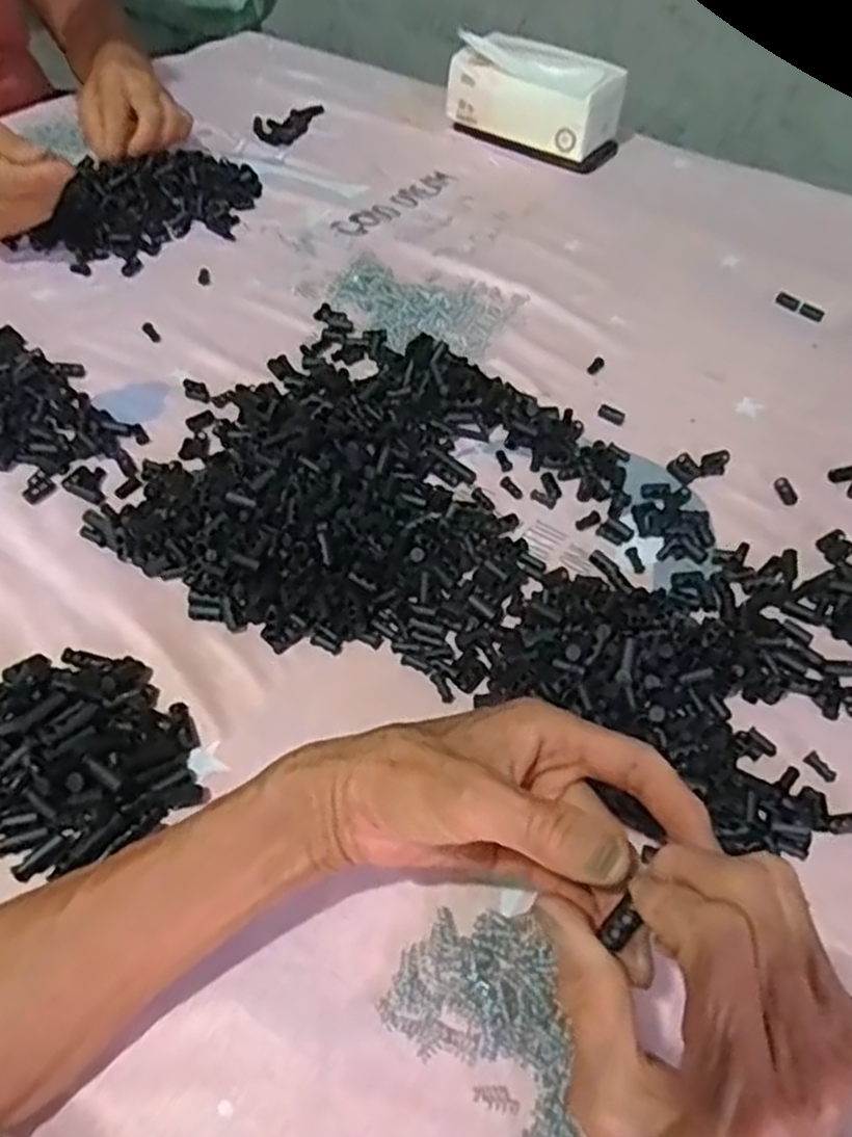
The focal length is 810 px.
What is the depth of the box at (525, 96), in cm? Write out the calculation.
Edges: (449, 68), (619, 121)
Real span: about 18.5 cm
Apparent span = sqrt((619 - 449)^2 + (121 - 68)^2) = 178 px
Depth = focal length * real span / apparent span = 810 * 18.5 / 178 = 84.2 cm
